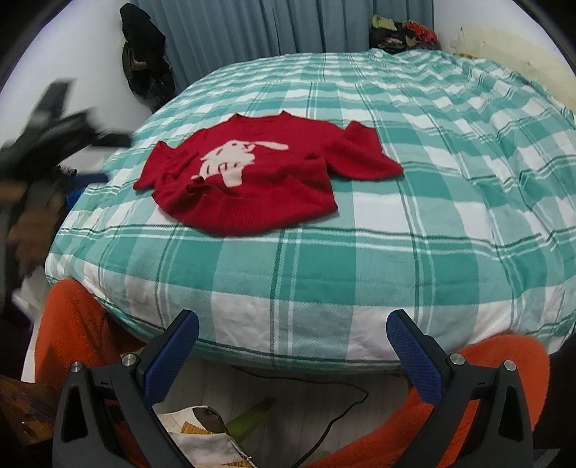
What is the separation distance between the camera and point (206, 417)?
177 mm

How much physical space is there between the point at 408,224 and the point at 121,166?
81.4 cm

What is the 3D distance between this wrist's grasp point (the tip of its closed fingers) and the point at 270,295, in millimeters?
127

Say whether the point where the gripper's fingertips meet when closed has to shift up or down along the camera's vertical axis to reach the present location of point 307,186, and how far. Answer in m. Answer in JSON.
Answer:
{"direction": "up", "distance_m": 0.123}

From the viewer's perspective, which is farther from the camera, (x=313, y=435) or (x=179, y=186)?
(x=313, y=435)

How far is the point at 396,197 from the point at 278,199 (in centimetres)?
17.7

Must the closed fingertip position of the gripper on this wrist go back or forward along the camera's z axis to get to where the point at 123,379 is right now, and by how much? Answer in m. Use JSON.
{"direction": "back", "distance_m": 0.074}

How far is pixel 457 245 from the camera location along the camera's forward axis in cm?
24.6

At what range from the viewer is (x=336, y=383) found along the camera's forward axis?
0.575 m

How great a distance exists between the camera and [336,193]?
325 mm

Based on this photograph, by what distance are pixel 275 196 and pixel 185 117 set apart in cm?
63.9

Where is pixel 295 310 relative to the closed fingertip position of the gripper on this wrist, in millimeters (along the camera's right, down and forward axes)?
(3, 36, 118)

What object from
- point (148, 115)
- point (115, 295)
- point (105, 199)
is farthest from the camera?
point (148, 115)

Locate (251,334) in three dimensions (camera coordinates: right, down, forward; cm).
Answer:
(-5.0, 10.7, 25.8)

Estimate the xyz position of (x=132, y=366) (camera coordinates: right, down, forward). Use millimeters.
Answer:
(-65, 49, 64)

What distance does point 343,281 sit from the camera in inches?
9.69

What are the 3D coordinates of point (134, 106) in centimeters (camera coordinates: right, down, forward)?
(-176.3, -158.3, 163.9)

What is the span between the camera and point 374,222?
0.283 metres

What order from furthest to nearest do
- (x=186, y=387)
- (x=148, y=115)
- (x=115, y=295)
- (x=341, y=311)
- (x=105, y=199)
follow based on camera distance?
1. (x=148, y=115)
2. (x=186, y=387)
3. (x=105, y=199)
4. (x=115, y=295)
5. (x=341, y=311)

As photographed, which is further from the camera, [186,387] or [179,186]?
[186,387]

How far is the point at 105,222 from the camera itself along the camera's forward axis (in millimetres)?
387

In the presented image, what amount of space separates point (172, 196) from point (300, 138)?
0.281m

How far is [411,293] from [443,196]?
0.188 m

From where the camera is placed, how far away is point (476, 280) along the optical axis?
0.218m

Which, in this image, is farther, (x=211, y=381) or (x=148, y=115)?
(x=148, y=115)

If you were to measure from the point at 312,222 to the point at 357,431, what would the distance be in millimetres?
643

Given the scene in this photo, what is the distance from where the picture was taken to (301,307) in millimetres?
246
